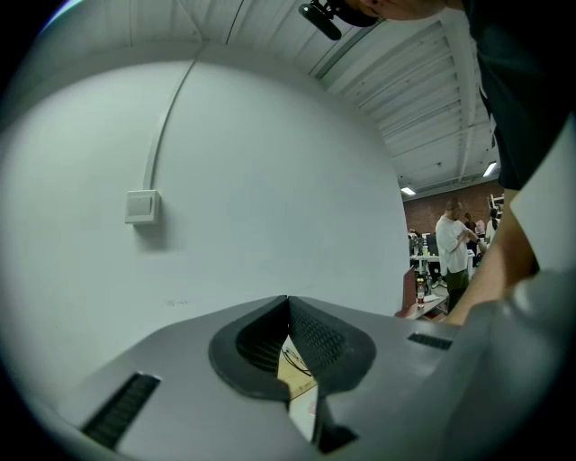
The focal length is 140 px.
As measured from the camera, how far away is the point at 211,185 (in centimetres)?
38.0

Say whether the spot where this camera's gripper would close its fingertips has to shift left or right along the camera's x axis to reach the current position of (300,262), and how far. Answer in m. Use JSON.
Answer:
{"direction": "right", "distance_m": 0.039}

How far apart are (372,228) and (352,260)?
1.037 ft

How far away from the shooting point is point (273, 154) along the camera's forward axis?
1.654 ft

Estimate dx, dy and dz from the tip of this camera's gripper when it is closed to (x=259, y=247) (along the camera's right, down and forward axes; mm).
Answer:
(-101, -2, 331)

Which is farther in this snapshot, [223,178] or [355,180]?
[355,180]

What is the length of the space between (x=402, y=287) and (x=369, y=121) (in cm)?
193.8

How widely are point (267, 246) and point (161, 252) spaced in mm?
323

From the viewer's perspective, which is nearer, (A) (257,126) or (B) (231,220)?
(B) (231,220)

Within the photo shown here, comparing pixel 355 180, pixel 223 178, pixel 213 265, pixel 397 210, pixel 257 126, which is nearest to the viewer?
pixel 213 265

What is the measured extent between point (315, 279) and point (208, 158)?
59.9 centimetres

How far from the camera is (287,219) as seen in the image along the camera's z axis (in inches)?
19.86

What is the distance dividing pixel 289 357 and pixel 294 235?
0.45m

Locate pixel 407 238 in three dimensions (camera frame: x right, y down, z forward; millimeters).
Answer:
(1374, 77, 1273)

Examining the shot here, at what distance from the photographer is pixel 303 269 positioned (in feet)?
1.70

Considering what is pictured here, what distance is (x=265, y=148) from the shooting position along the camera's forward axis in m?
0.49

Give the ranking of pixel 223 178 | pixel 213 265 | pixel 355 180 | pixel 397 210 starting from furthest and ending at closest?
pixel 397 210 > pixel 355 180 > pixel 223 178 > pixel 213 265

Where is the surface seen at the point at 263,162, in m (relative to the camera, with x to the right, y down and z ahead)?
(-0.093, -0.262, 0.479)

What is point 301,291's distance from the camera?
50.1cm

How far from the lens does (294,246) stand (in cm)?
50.7

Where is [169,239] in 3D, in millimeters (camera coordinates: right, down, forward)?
(-328, 21, 308)

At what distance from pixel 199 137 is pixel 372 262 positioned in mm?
1080

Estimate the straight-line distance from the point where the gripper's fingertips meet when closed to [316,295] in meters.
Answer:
0.49

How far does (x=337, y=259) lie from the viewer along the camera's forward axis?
2.026 feet

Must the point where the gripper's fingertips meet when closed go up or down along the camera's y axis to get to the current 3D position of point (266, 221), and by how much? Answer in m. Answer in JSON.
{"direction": "up", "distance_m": 0.089}

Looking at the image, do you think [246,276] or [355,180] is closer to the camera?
[246,276]

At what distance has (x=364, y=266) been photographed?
728 mm
